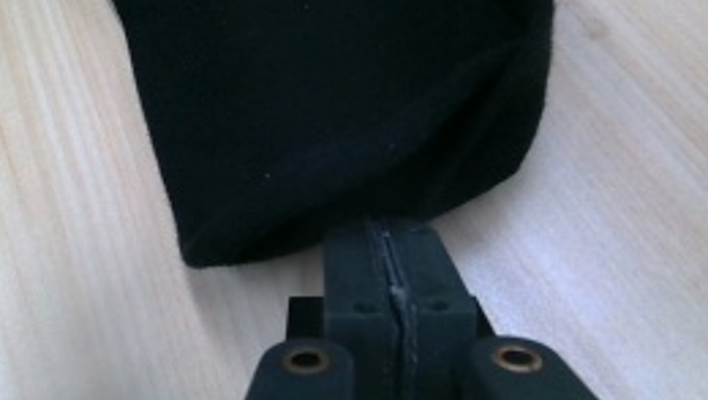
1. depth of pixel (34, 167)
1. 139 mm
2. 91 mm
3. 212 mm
1. 139 mm
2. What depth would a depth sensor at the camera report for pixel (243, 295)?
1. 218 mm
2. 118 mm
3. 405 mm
2. 118 mm
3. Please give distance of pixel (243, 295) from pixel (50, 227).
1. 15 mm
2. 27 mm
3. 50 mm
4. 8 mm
3. 50 mm
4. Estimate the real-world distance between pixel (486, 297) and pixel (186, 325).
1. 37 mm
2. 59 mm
2. 59 mm
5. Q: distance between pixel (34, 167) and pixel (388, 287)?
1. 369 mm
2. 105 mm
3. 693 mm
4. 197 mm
2. 105 mm
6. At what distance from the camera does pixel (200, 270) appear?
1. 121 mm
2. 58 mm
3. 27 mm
1. 121 mm
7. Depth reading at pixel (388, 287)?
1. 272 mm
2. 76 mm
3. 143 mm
2. 76 mm
